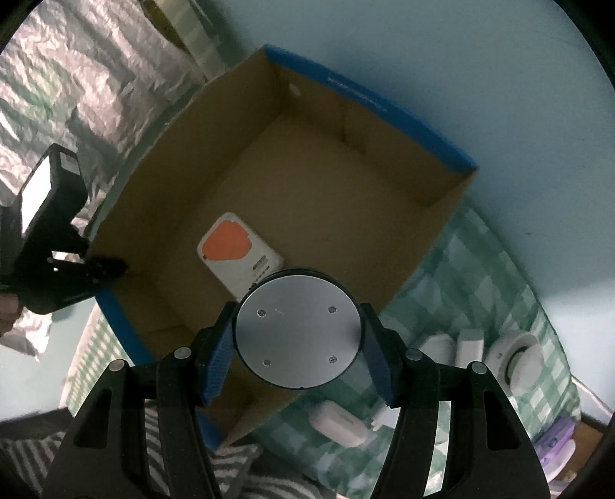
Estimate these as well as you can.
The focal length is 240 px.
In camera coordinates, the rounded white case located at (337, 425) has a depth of 187 mm.
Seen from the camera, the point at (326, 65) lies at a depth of 225 mm.
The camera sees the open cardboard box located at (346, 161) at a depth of 251 mm.
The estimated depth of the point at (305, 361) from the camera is 95 mm.
